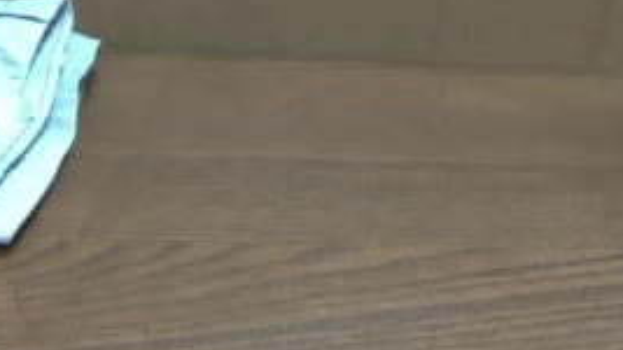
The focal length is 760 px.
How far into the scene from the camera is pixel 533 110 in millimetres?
594

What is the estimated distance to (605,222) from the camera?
0.468m

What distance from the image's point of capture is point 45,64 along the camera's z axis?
0.490 m

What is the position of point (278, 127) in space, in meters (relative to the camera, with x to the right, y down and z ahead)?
(-0.023, -0.033, 0.524)

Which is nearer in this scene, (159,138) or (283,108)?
(159,138)

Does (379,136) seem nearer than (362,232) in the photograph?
No

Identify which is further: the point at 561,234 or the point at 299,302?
the point at 561,234

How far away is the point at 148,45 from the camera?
0.615m

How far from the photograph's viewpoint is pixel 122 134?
1.603 feet

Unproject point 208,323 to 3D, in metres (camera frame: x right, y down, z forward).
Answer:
(-0.048, 0.069, 0.354)

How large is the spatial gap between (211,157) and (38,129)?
0.350 feet

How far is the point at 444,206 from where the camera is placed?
1.523ft

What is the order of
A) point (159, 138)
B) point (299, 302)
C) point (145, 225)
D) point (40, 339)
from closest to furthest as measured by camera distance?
point (40, 339)
point (299, 302)
point (145, 225)
point (159, 138)

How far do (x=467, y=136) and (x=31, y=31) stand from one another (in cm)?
31.1

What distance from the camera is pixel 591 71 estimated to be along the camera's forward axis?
0.675 m

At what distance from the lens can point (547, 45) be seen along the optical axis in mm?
657

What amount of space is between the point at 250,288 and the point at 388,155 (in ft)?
0.555

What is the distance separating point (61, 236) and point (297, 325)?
0.438ft

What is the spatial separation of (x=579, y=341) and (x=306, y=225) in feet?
0.499

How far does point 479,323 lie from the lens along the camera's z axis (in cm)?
37.7

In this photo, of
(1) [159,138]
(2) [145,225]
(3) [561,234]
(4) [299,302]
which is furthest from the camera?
(1) [159,138]

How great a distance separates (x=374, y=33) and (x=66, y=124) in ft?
0.913

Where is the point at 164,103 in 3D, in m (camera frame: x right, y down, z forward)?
(-0.105, -0.051, 0.534)
